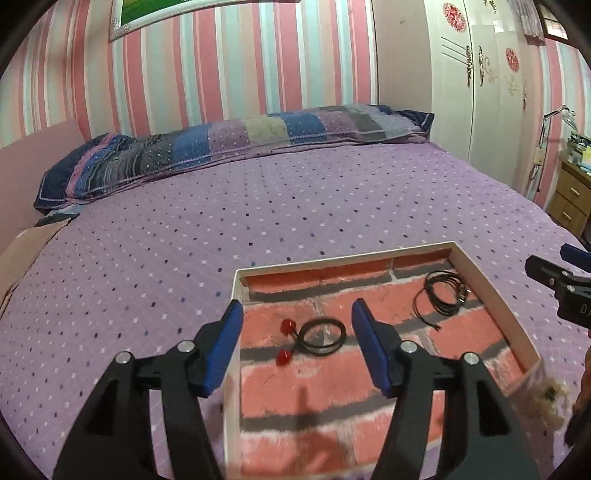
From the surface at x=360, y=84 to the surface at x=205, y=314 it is one hundred seventy-one centimetres.
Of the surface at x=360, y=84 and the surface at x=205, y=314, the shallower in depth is the surface at x=205, y=314.
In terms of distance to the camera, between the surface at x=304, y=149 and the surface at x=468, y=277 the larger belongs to the surface at x=304, y=149.
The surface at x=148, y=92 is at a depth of one hundred three centimetres.
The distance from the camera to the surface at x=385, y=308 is twenty-five centimetres.
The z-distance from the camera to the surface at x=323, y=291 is twenty-eight centimetres.
